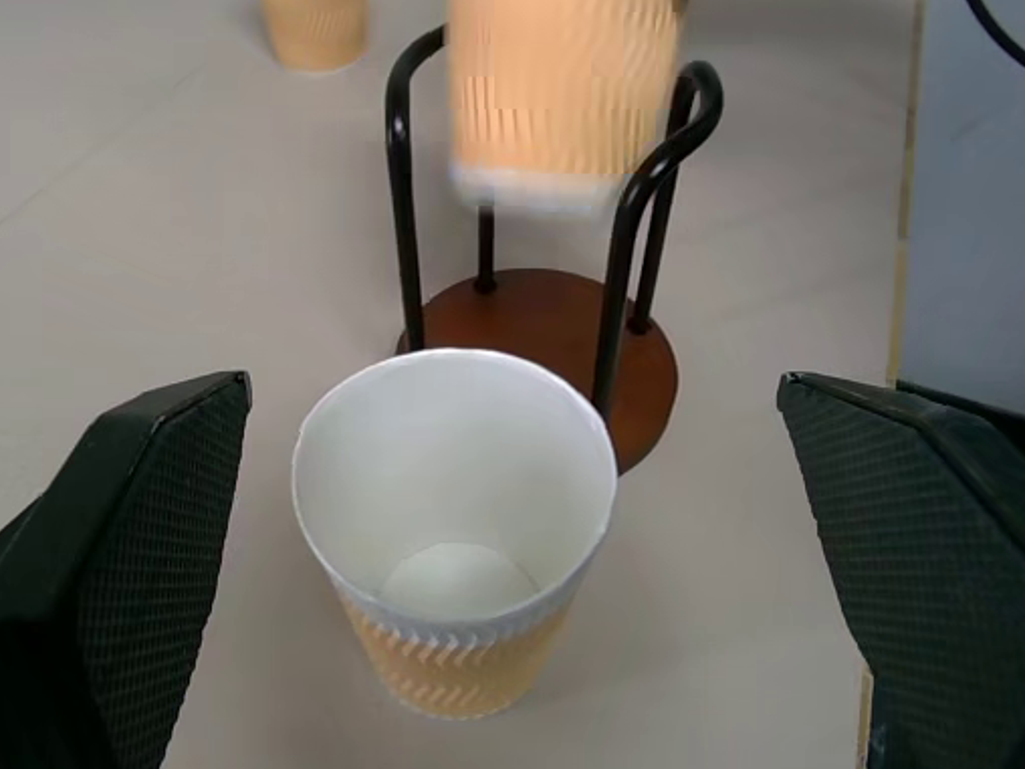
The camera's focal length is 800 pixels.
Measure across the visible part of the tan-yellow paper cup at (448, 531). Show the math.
Actual size ≈ 6.7 cm
Endpoints: (338, 589), (609, 447)
Size in pixels = √((609 − 338)² + (589 − 447)²) = 306 px
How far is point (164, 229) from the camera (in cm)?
37.5
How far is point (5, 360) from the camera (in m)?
0.323
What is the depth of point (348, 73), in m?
0.467
